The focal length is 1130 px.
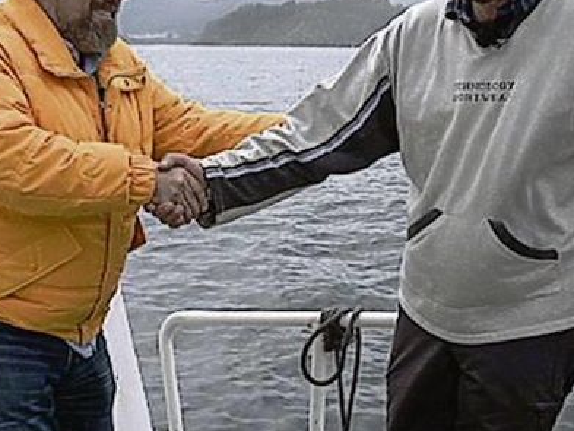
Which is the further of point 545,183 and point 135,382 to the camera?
point 135,382

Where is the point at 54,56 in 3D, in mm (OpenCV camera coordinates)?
(-499, -343, 2447)

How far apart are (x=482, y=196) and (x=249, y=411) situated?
6182 mm

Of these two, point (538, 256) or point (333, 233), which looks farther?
point (333, 233)

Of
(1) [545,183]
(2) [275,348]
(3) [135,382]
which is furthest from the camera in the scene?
(2) [275,348]

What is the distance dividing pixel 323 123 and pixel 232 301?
9.14 metres

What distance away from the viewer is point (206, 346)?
958 centimetres

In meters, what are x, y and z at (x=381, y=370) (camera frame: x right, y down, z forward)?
(0.75, 1.22, 8.95)

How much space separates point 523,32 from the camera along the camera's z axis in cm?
225

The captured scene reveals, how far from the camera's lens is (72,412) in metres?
2.72

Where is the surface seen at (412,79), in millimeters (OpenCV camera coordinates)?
(271, -293, 2435)

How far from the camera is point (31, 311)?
2.44m

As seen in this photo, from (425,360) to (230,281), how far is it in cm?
1012

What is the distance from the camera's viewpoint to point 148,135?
279cm

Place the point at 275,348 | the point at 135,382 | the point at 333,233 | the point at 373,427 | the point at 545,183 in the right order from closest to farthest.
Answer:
the point at 545,183 → the point at 135,382 → the point at 373,427 → the point at 275,348 → the point at 333,233

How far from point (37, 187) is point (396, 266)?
10.8 m

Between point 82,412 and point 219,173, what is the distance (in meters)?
0.66

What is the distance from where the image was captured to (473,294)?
231 cm

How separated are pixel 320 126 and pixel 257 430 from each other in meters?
5.53

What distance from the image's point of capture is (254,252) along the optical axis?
13670 millimetres

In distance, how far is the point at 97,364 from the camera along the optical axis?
2.70m

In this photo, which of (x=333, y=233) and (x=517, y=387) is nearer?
(x=517, y=387)

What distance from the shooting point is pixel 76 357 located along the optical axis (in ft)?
8.53
